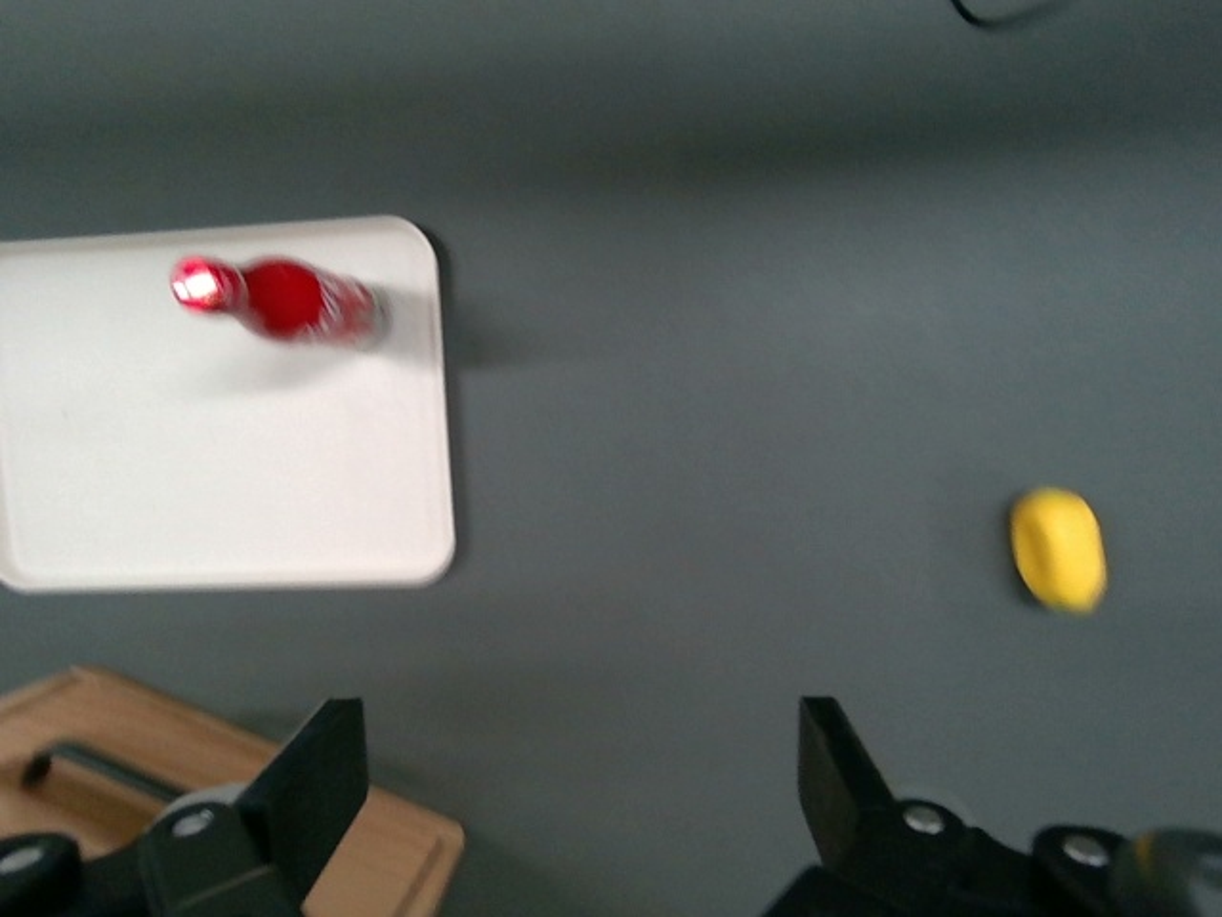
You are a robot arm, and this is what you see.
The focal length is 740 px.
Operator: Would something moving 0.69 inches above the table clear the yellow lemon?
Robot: Nope.
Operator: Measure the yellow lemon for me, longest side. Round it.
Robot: About 3 inches.
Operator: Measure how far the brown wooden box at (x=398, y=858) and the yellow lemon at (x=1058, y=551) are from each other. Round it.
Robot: About 20 inches.
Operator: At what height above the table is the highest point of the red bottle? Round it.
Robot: About 7 inches.
